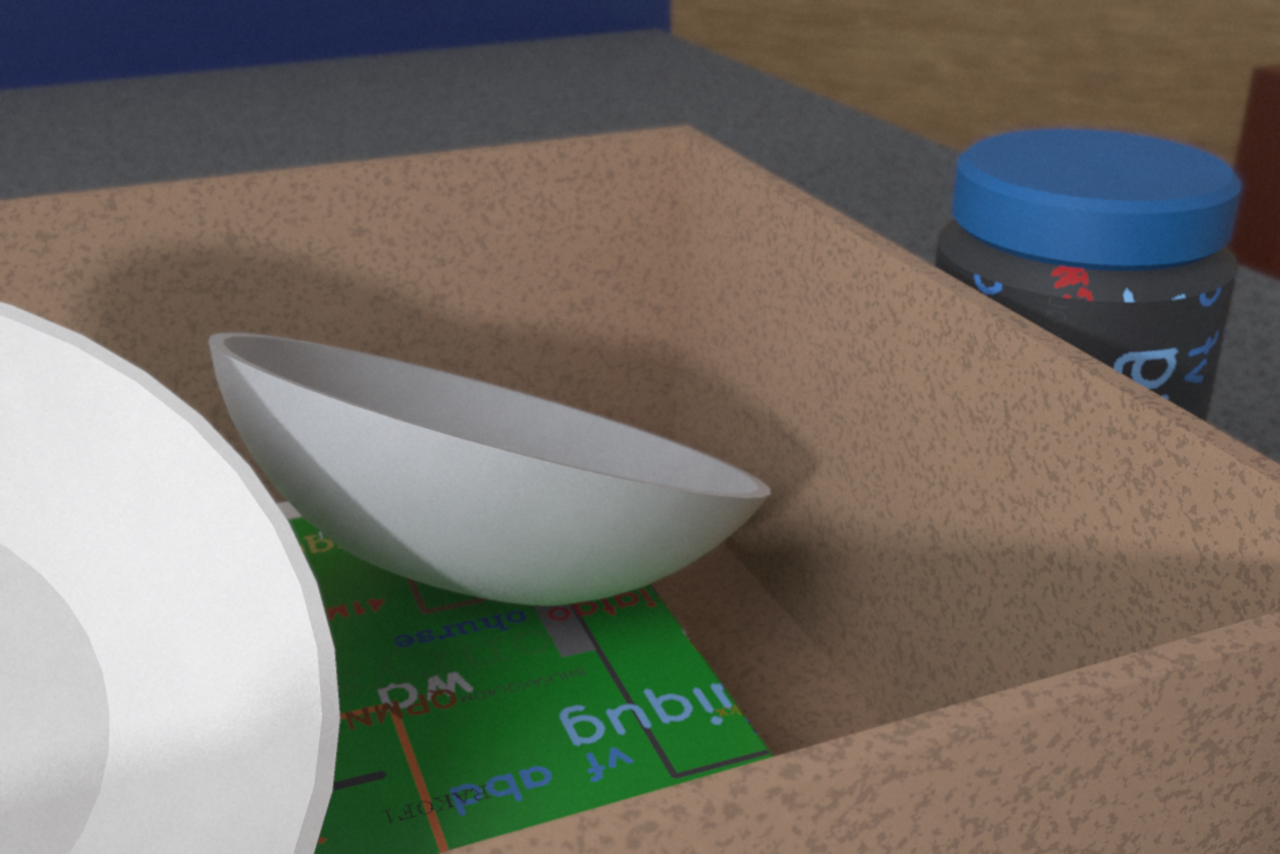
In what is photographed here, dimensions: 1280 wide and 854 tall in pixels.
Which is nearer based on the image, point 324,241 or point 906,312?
point 906,312

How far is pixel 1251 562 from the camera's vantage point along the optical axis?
0.726ft

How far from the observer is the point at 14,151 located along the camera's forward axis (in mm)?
814

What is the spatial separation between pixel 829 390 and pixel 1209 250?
93 mm

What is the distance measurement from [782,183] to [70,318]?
0.184m

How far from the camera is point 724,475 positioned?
0.343 meters

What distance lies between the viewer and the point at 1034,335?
26.5 centimetres

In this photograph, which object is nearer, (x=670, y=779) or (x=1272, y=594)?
(x=1272, y=594)

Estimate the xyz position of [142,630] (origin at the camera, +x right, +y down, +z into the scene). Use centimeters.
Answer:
(-8.5, 3.5, 23.9)

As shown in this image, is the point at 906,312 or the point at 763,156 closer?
the point at 906,312

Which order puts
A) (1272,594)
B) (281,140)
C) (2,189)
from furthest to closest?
(281,140) > (2,189) > (1272,594)

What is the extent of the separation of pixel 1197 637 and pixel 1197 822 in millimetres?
28

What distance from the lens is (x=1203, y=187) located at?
0.288 meters

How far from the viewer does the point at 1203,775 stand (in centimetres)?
18.3

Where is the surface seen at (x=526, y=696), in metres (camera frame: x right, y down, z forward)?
(-0.024, 0.058, 0.298)

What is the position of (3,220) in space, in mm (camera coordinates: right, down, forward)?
(-154, -50, 337)

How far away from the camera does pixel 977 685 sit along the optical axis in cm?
30.3

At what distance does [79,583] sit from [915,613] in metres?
0.181

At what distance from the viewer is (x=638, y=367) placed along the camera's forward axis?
42.6 cm

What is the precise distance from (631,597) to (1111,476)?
124mm

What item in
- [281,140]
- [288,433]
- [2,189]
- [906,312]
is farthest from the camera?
[281,140]

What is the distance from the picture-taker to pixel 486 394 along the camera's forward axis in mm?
378

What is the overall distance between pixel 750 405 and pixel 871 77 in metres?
3.168
